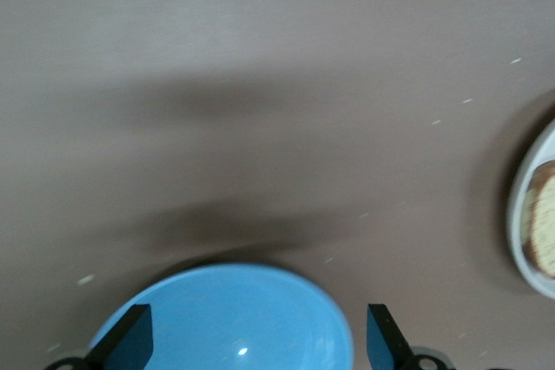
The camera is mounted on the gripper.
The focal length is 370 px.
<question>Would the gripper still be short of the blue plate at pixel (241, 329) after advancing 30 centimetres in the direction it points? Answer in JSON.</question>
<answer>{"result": false}</answer>
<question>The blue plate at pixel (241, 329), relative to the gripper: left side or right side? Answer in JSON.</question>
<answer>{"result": "left"}</answer>
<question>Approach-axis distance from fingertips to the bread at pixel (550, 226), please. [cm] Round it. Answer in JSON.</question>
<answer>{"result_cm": 14}</answer>
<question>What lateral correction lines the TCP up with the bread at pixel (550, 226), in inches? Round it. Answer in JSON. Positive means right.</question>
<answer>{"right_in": 9}</answer>
